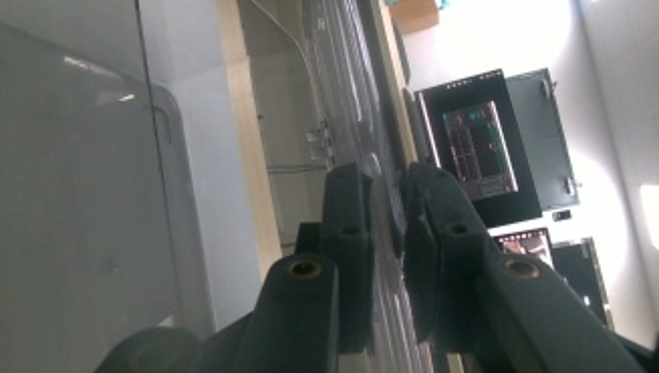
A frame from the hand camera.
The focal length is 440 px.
Tell me the distance between the camera and the surface at (597,257). About 3.85 m
How much further away from here is the surface at (442,134) than the surface at (174,49)? About 1.50 m
Is the box wall at (43,182) in front of the surface at (585,47), as seen from the camera? Yes
Taking 2 m as the threshold, is the surface at (593,210) beyond it from the camera? Yes
Where along the depth axis is the surface at (331,234), counting from the camera? About 0.08 m
What's the z-distance of the surface at (641,132) from the camera? About 3.37 m
